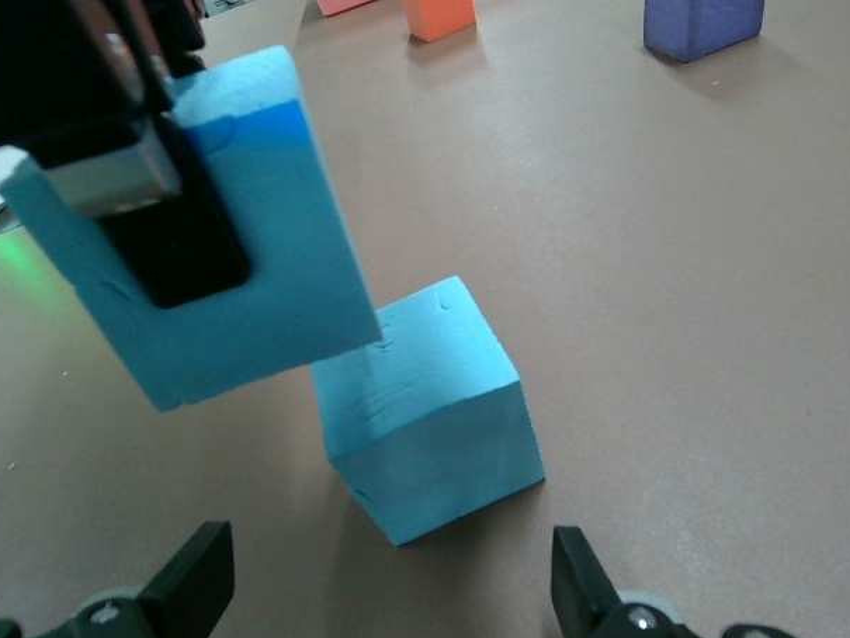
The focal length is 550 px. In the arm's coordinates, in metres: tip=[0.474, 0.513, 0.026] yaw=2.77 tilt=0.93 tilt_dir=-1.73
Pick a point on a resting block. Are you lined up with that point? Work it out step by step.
Resting block: pixel (430, 408)
Going straight down, the gripper lands at: (435, 587)
Gap right in the picture ≈ 0.017 m
Gap up in the picture ≈ 0.029 m
Picture right, in the arm's axes = (cos(yaw), sin(yaw)) = (cos(2.77), sin(2.77)) = (-0.932, 0.363)
Picture up, in the arm's axes = (-sin(yaw), cos(yaw)) = (-0.363, -0.932)
Move = gap right × picture right + gap up × picture up = 0.017 × (-0.932, 0.363) + 0.029 × (-0.363, -0.932) = (-0.026, -0.021) m
Target = tip + move = (0.474, 0.513) + (-0.026, -0.021) = (0.448, 0.492) m
Length of the move = √((-0.026)² + (-0.021)²) = 0.033 m
Lined up (within 0.02 m)? 0.033 ≥ 0.02, so no
